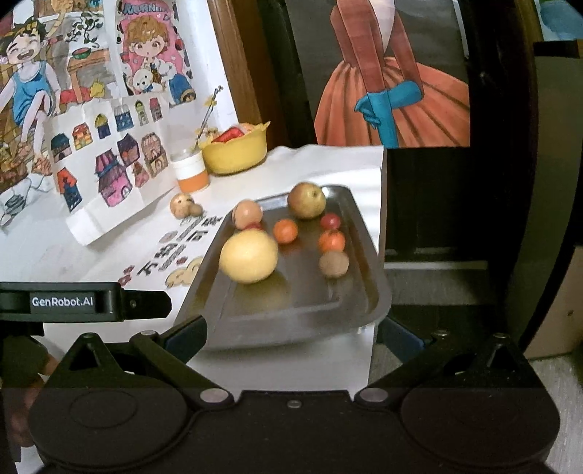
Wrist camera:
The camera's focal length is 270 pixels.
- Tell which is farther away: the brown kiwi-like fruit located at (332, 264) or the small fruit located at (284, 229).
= small fruit
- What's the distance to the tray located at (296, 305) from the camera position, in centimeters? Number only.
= 25.8
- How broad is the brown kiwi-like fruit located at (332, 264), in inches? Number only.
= 1.2
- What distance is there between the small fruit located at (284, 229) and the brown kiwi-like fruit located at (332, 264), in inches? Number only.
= 4.0
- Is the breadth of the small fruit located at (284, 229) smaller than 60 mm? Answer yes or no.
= Yes
